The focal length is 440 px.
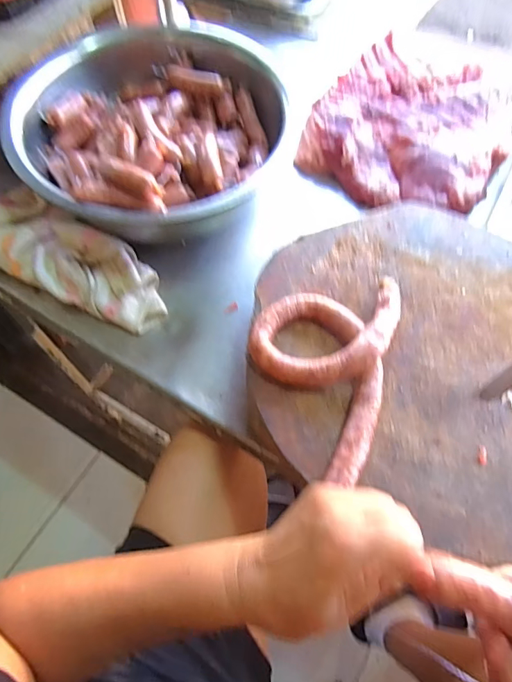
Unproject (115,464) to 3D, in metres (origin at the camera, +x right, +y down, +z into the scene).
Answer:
(-0.365, 0.322, 1.119)

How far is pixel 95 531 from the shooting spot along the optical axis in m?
1.076

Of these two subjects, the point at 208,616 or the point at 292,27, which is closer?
the point at 208,616

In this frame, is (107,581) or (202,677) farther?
(202,677)

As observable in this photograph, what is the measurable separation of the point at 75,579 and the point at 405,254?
459mm

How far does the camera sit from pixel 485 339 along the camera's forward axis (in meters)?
0.466

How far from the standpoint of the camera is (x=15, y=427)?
1.161 m

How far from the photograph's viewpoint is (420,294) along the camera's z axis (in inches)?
19.31

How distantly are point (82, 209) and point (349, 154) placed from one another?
0.404 metres

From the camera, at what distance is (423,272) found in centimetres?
50.3

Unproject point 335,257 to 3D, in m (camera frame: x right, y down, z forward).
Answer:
(0.092, -0.096, 0.510)

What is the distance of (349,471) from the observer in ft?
1.229

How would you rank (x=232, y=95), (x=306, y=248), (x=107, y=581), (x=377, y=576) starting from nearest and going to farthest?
1. (x=377, y=576)
2. (x=107, y=581)
3. (x=306, y=248)
4. (x=232, y=95)

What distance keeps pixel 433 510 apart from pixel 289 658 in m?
0.741

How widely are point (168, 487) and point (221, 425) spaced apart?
0.317 ft

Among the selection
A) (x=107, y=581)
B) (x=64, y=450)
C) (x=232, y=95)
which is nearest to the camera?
(x=107, y=581)

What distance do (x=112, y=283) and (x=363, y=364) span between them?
13.23 inches

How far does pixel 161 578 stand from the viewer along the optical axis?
0.969 feet

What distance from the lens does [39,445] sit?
1144 millimetres

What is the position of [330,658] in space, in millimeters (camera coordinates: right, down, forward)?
(158, 675, 908)

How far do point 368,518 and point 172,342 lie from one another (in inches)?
14.30

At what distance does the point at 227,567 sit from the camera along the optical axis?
0.287 meters

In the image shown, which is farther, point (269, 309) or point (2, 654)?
point (269, 309)
